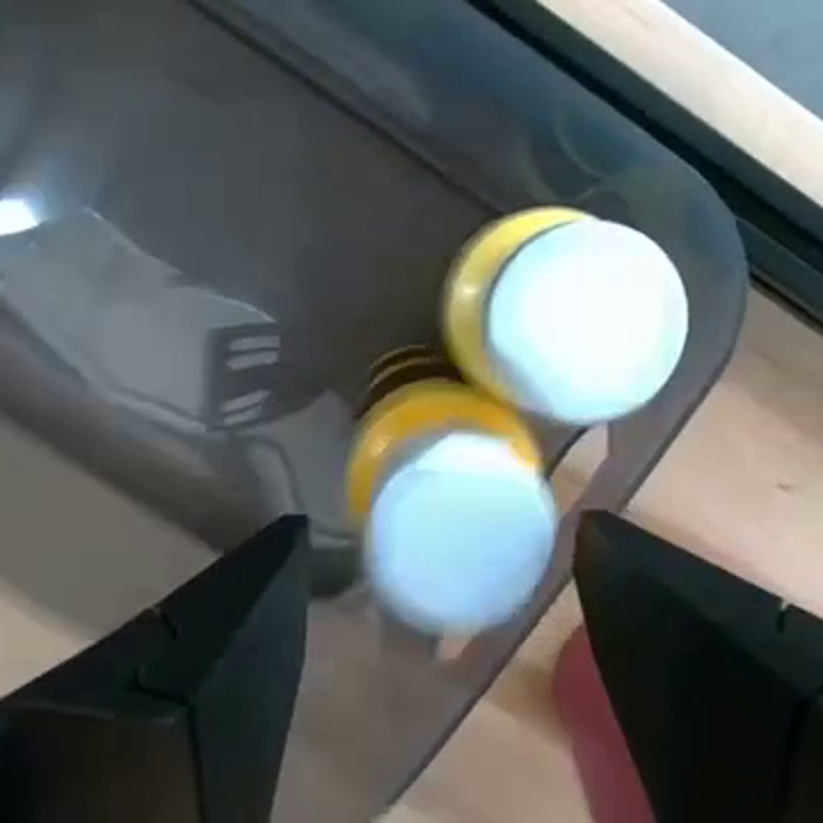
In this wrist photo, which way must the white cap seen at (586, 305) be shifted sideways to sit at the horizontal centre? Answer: Left.
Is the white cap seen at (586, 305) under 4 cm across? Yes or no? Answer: Yes.
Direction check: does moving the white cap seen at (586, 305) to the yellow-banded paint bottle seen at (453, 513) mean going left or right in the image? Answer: Left.
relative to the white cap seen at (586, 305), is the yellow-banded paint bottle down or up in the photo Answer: Down.
